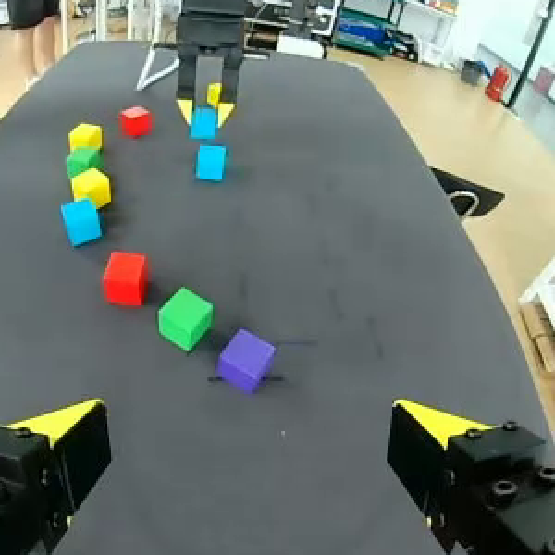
**Question:** the purple cube at (x=245, y=361) how wide
Give it in mm. Just the number.
**Answer:** 33

**Question:** Please compare the yellow cube at (x=89, y=185) and the purple cube at (x=245, y=361) and say which is nearer to the camera.
**Answer:** purple cube

**Question:** The yellow cube at (x=89, y=185) from the green cube at (x=184, y=319), distance? Give it in mm. Just the number.
**Answer:** 189

